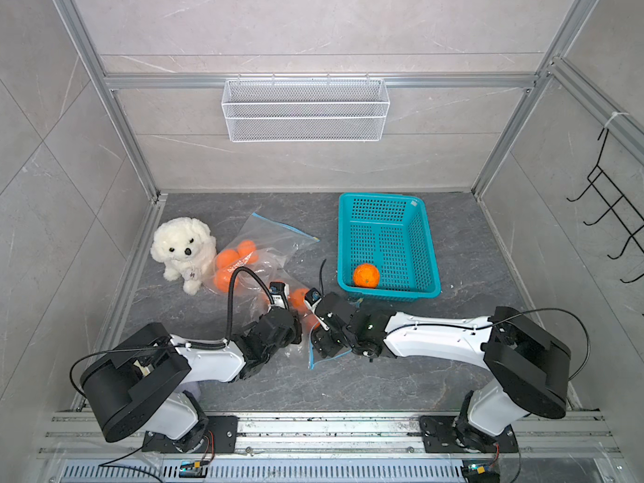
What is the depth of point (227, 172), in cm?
120.0
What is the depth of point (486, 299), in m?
0.963
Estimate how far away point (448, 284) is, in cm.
99.1
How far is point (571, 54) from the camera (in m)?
0.858
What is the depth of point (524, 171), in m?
1.045
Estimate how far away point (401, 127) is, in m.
1.057
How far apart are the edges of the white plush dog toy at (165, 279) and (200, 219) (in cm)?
23.5
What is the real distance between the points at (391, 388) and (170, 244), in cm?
64.2
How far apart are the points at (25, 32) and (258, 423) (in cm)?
96.9
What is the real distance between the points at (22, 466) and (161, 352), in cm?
55.3
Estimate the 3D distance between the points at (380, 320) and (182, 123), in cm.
81.8
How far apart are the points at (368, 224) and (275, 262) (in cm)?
37.3
